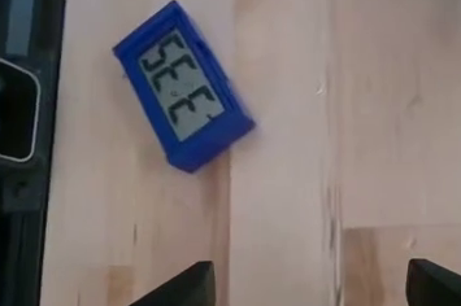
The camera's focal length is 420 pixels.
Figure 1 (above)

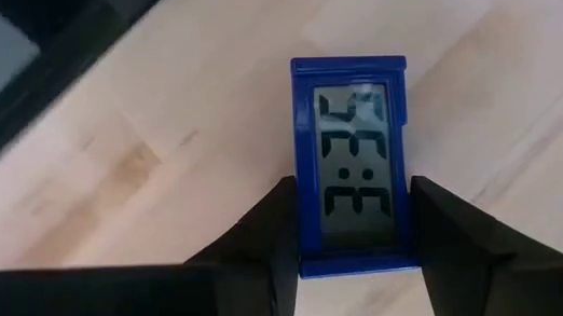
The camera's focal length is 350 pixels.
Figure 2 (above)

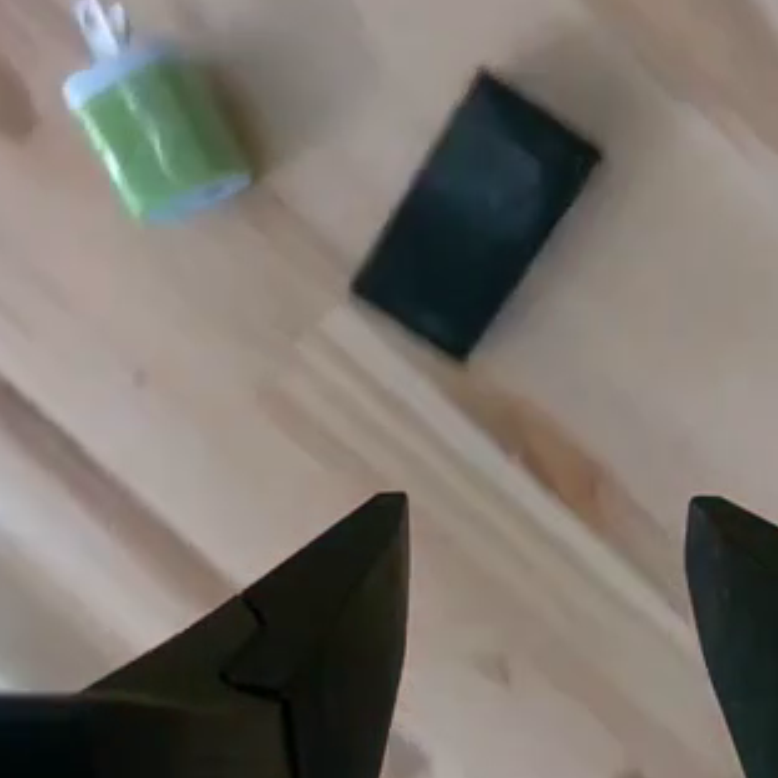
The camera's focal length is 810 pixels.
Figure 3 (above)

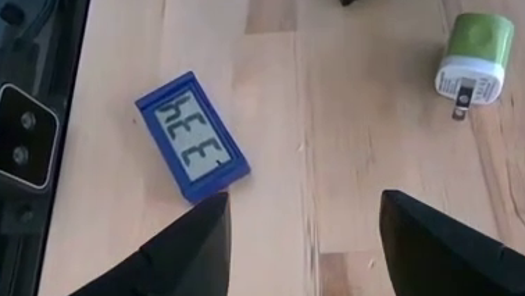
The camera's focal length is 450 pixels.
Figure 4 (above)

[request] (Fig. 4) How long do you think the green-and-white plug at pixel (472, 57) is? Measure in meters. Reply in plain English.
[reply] The estimated length of the green-and-white plug at pixel (472, 57) is 0.05 m.
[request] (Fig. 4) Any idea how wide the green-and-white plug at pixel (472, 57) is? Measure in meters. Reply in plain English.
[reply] The true width of the green-and-white plug at pixel (472, 57) is 0.03 m.
